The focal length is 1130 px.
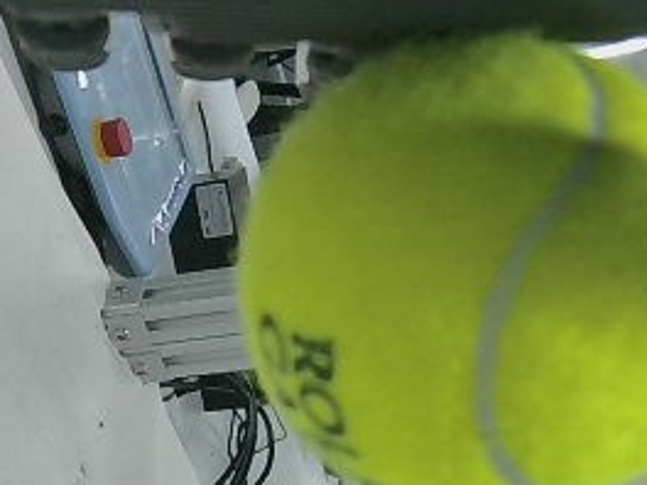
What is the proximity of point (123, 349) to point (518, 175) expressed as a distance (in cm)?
53.2

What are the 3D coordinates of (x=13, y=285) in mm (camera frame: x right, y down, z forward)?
(-152, 21, 546)

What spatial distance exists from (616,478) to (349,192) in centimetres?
5.4

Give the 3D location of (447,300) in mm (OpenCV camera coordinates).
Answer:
(15, 7, 143)

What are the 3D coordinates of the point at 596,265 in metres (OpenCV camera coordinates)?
(0.033, 0.003, 0.143)

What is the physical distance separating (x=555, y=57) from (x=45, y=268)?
50.6 centimetres

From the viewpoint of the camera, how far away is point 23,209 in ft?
1.881

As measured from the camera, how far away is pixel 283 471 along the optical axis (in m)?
0.967

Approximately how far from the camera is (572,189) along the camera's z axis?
0.461 ft

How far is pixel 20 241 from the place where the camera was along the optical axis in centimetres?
56.4

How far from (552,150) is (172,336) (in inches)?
19.54

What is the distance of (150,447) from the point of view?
69.9 centimetres

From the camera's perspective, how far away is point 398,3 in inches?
3.97

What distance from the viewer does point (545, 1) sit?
0.101 meters

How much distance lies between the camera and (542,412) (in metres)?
0.146

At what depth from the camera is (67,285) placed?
611mm
